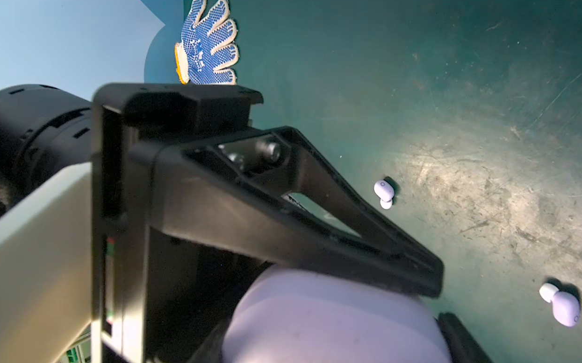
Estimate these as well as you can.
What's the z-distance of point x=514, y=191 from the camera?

About 22.5 cm from the camera.

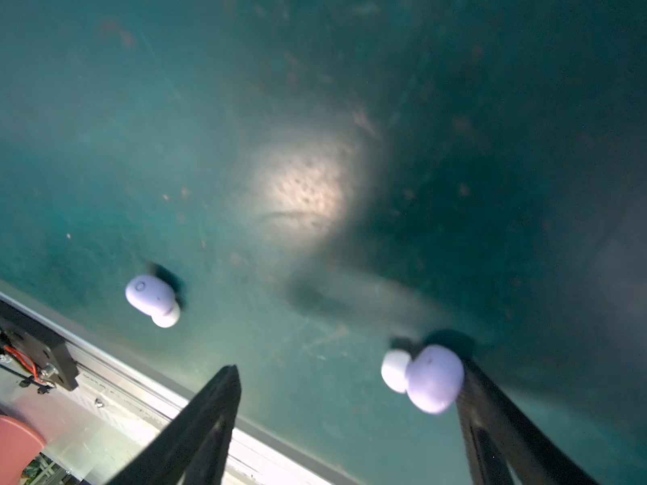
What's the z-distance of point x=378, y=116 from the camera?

About 6.8 cm from the camera.

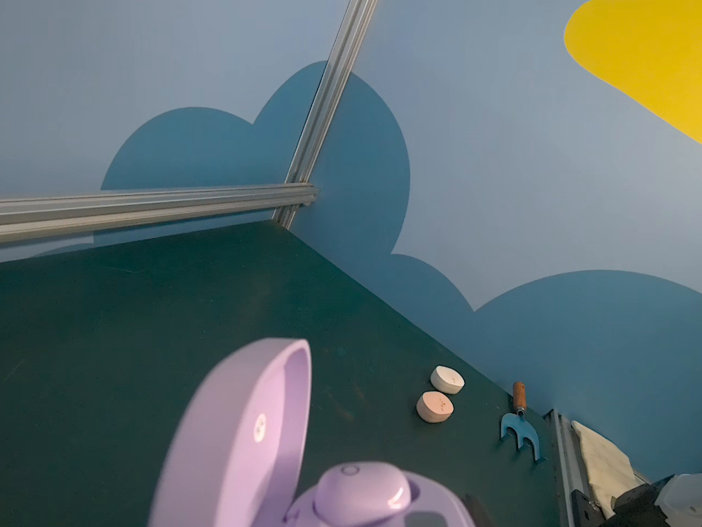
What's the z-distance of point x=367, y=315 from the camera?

About 68.5 cm from the camera.

